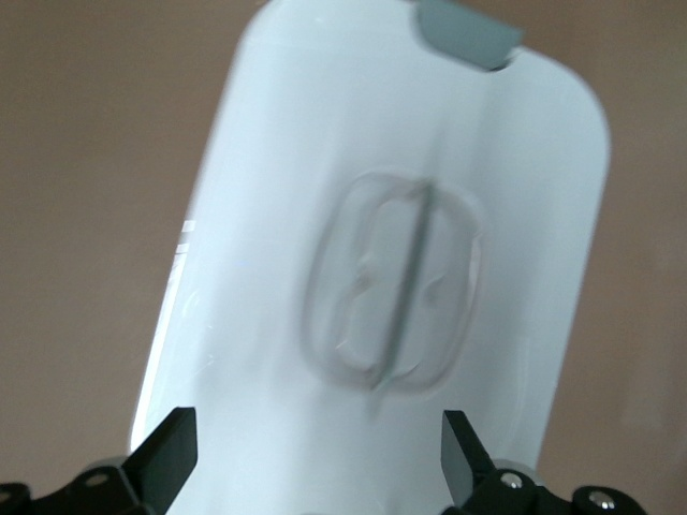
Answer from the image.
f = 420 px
point (x=281, y=460) depth: 0.246 metres.
point (x=469, y=99) depth: 0.276 metres.
point (x=633, y=318) depth: 0.437 metres.
